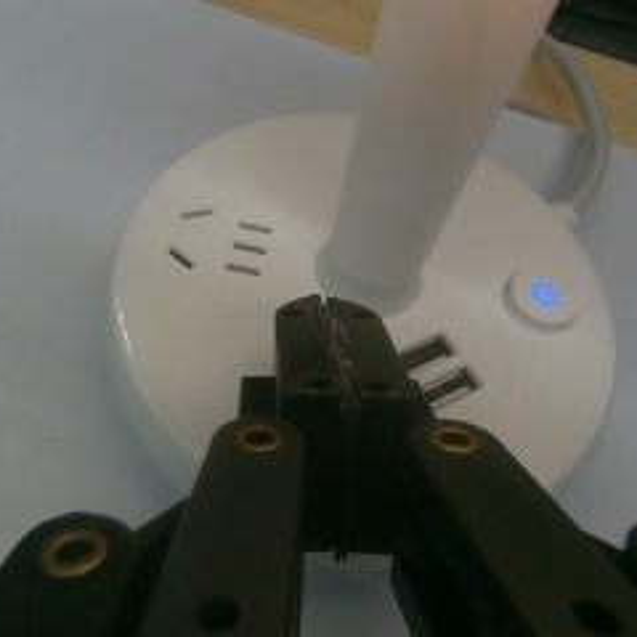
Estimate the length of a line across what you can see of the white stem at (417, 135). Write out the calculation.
Actual span: about 2.0 cm
Opposite edges: (361, 109), (474, 163)
Apparent span = sqrt((474 - 361)^2 + (163 - 109)^2) = 125 px
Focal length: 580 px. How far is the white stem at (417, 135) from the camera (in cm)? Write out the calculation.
Distance from the camera = focal length * actual span / apparent span = 580 * 2.0 / 125 = 9.3 cm
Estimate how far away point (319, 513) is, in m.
0.077
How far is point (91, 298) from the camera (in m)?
0.157
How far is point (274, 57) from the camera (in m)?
0.224
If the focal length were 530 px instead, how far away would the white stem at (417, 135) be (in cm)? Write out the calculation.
Distance from the camera = focal length * actual span / apparent span = 530 * 2.0 / 125 = 8.5 cm
